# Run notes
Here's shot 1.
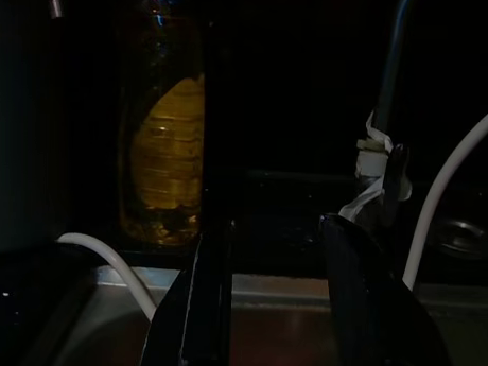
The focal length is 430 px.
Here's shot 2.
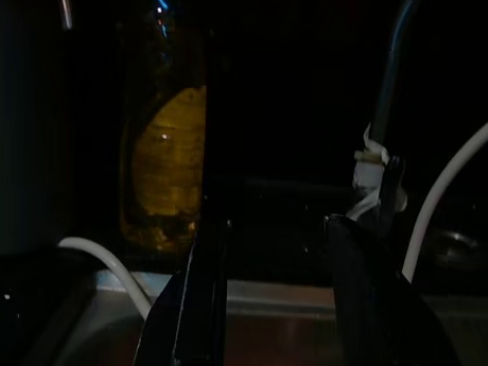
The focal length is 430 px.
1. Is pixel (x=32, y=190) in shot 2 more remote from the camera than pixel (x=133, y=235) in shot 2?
No.
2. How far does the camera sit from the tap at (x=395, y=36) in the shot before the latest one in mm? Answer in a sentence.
The camera sees the tap at (x=395, y=36) in the shot before the latest one at a depth of 353 mm.
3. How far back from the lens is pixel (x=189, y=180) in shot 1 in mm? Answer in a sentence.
Pixel (x=189, y=180) in shot 1 lies at roughly 407 mm from the camera.
